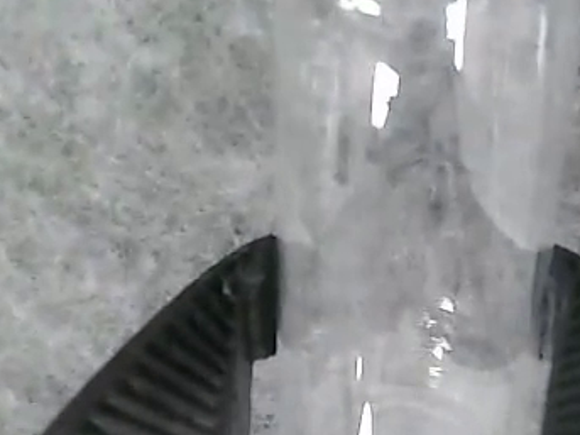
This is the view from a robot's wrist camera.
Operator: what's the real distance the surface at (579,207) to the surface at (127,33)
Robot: ~3.1 inches
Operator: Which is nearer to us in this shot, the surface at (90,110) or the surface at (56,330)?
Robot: It looks like the surface at (90,110) is nearer.
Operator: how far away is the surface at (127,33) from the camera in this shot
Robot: About 4.9 inches.
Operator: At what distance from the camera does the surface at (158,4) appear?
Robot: Maybe 4.8 inches.
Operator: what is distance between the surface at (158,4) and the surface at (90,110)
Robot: About 0.9 inches.
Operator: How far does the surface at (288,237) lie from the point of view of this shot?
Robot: I'd estimate 5.1 inches.
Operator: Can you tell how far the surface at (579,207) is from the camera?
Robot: Depth: 4.9 inches.
